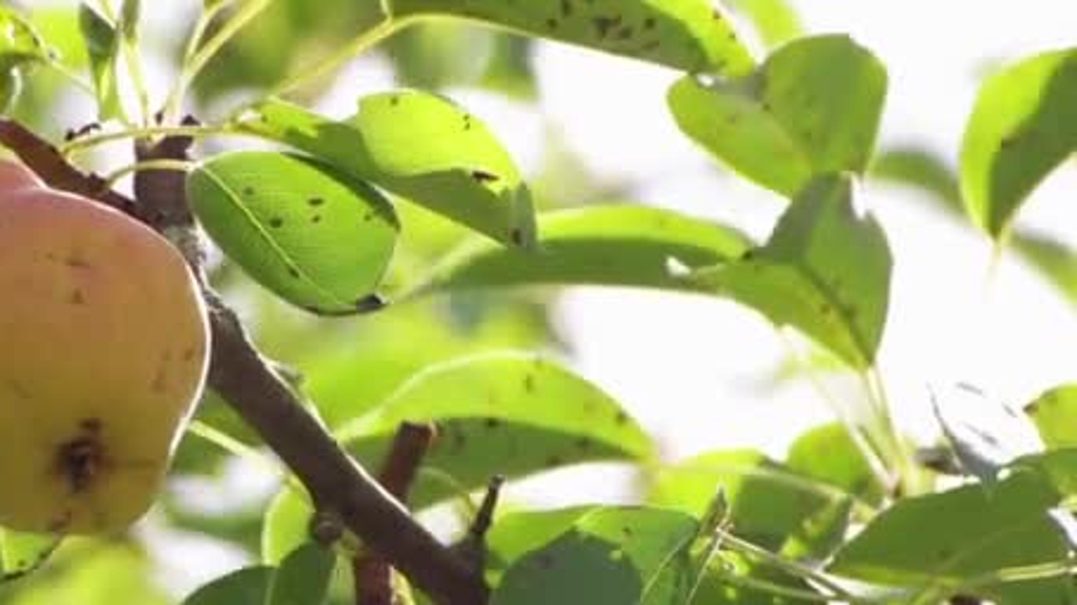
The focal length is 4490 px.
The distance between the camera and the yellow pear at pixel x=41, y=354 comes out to seventy-nine centimetres.
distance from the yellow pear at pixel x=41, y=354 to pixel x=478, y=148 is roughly twelve centimetres
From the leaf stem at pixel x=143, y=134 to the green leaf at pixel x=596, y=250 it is sixteen centimetres.
